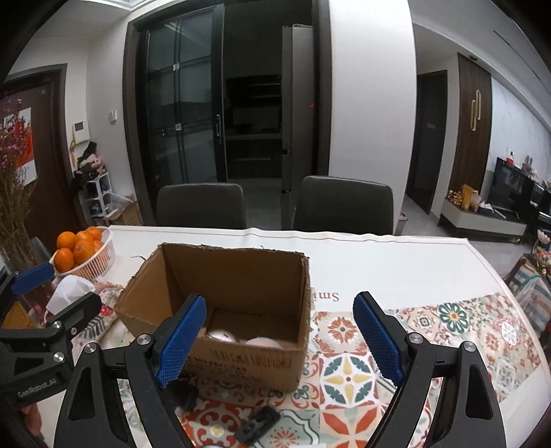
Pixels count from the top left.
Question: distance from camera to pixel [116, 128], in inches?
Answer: 47.0 in

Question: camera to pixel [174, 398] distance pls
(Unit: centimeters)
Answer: 20.5 cm

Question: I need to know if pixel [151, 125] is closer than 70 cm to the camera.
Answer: no

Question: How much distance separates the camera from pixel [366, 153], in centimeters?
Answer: 123.3 cm

